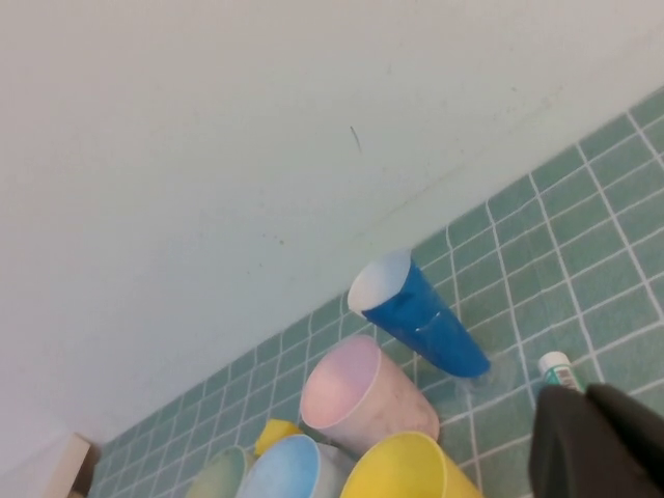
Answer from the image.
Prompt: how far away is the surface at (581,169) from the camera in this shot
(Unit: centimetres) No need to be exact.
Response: 58

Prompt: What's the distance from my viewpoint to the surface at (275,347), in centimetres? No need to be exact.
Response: 76

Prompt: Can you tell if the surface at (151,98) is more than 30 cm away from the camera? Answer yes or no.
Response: Yes.

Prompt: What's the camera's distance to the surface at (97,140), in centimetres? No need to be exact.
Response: 62

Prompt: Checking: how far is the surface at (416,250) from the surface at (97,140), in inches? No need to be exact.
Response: 14

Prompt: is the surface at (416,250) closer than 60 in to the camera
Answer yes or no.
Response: Yes.

